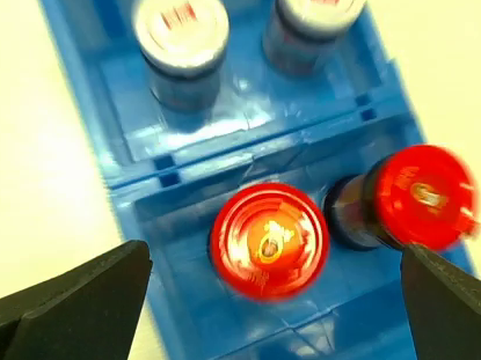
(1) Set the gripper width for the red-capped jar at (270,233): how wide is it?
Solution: 0.065 m
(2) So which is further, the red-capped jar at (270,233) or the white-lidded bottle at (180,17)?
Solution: The white-lidded bottle
